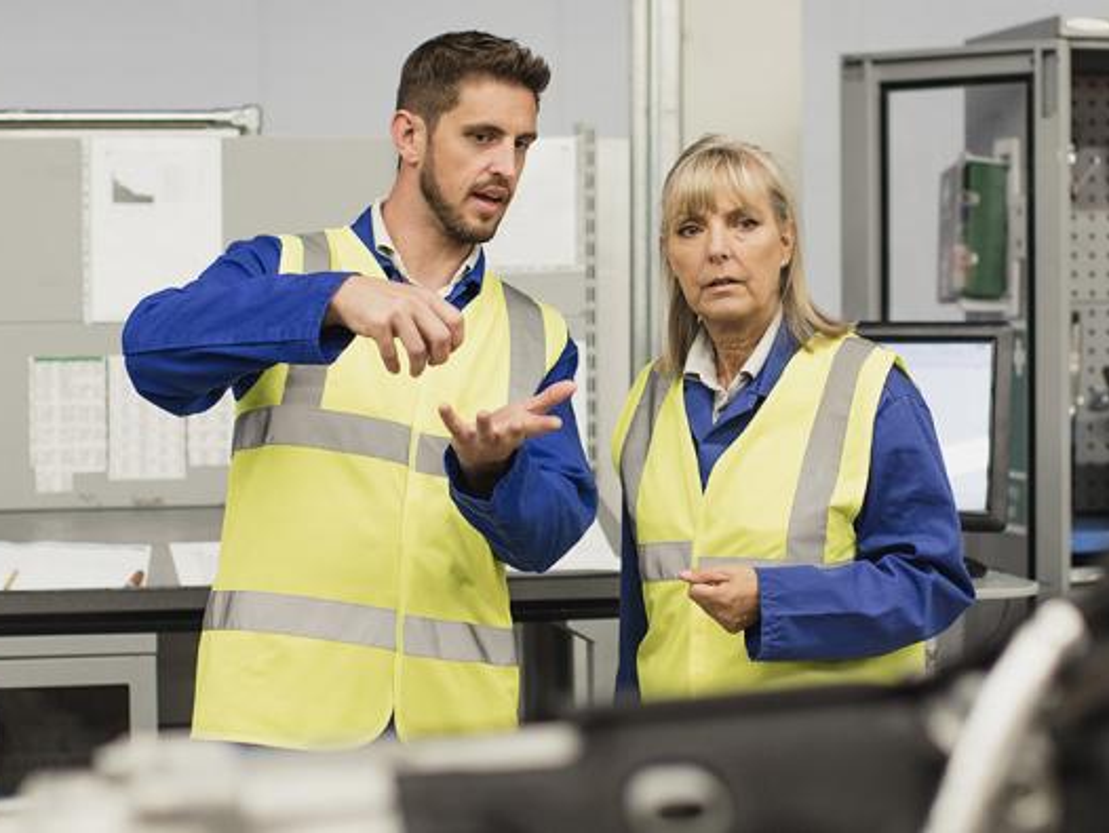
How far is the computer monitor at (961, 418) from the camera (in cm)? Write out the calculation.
Edge pixels: (969, 322), (969, 530)
True size ≈ 33.7 cm
Apparent size = 530 - 322 = 208 px
Focal length ≈ 2000 px
Depth = focal length · true size / apparent size = 2000 · 33.7 / 208 = 324.0 cm
